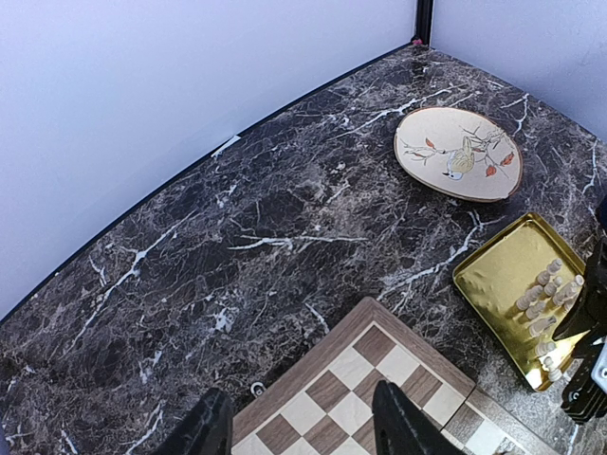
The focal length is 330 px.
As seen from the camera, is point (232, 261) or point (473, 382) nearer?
point (473, 382)

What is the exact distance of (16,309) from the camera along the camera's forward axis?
1.310 feet

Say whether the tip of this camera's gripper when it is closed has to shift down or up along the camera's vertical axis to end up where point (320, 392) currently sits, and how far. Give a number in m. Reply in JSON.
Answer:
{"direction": "down", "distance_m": 0.095}

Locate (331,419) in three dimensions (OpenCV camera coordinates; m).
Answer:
(0.032, 0.169, 0.254)

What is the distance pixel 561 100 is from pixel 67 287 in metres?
1.009

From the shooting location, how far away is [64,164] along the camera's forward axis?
1.212ft

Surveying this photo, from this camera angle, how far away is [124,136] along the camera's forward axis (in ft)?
1.356

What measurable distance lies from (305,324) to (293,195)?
0.584 feet

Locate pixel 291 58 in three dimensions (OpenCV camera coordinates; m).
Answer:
(-0.007, -0.301, 0.523)

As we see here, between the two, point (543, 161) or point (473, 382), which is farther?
point (543, 161)

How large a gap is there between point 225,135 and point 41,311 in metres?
0.423

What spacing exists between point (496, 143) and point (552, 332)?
29.2cm

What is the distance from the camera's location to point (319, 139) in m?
0.494

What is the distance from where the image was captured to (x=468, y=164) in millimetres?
414

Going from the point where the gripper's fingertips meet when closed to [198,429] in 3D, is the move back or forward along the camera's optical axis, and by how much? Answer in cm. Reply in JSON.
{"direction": "back", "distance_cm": 2.6}

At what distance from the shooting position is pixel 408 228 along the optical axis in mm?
383

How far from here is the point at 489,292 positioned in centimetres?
31.7

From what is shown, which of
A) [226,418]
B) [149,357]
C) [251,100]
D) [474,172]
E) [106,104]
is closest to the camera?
[226,418]

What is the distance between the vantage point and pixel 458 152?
16.90 inches

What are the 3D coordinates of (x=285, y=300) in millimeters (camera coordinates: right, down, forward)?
(-12, 79, 354)

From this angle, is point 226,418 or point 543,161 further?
point 543,161

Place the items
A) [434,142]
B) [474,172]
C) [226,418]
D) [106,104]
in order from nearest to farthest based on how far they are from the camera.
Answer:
[226,418] → [106,104] → [474,172] → [434,142]

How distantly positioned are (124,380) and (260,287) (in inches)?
7.92

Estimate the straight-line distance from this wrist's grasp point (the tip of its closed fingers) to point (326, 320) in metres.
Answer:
0.248

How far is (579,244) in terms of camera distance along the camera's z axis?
326 millimetres

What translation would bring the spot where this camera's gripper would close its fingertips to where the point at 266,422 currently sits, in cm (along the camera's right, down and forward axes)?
(-2.9, 12.2, 16.8)

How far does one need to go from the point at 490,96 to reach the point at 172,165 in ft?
1.974
